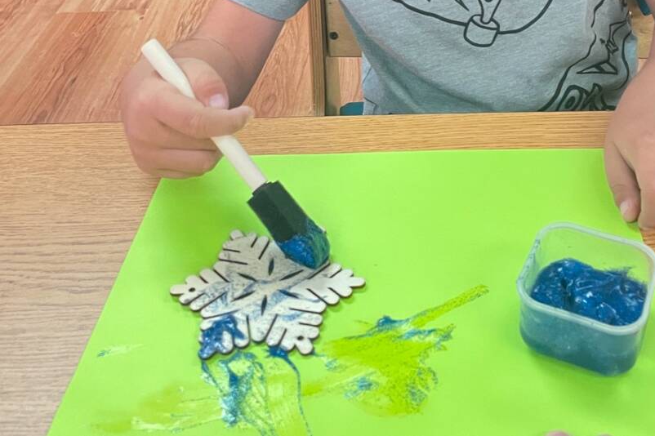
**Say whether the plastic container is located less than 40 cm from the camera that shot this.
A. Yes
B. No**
B

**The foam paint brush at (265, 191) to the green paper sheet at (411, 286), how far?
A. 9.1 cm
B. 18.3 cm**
A

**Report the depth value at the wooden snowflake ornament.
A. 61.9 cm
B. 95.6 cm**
A

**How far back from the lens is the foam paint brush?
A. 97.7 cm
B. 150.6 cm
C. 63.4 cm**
C

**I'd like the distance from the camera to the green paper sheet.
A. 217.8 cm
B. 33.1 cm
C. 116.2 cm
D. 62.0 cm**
D

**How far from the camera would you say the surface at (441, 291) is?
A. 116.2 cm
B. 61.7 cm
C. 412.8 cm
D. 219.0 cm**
B

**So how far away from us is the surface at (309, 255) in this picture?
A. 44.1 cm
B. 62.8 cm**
B

